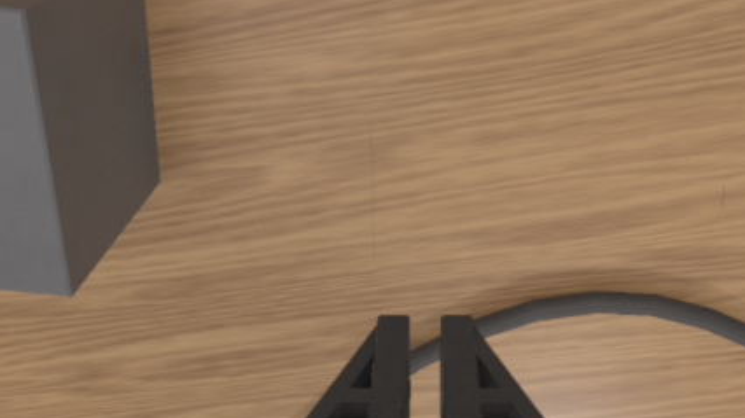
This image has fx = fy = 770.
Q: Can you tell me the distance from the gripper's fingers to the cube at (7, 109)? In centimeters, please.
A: approximately 9.1 cm
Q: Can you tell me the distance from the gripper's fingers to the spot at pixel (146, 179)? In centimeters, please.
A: approximately 11.6 cm
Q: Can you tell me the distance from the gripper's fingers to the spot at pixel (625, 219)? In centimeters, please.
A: approximately 11.4 cm
